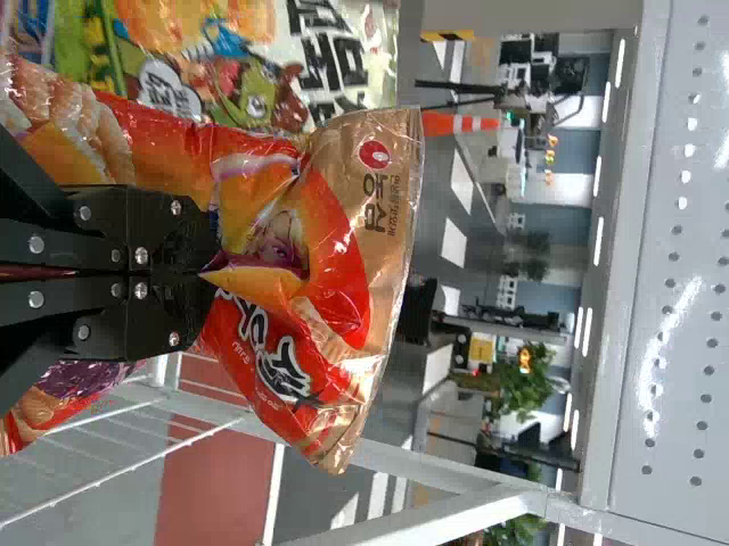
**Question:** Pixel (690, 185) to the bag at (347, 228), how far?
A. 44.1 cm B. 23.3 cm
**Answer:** B

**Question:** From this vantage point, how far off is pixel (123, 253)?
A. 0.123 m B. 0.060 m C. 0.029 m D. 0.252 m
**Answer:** A

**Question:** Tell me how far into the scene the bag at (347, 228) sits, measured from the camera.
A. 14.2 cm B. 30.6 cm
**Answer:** A

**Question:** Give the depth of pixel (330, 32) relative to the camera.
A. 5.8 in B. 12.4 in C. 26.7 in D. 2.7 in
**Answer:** B

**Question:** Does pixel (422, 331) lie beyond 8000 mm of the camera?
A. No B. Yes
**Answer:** A

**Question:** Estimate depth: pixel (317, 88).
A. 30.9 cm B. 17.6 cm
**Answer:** A

